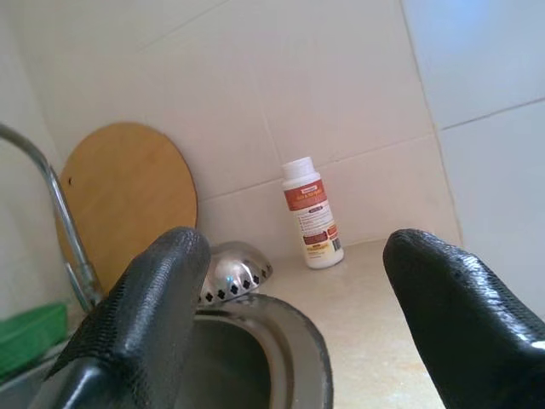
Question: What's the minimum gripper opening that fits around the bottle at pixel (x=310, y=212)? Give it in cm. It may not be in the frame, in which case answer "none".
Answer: 4.3 centimetres

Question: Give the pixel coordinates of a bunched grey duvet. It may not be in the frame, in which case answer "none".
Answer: none

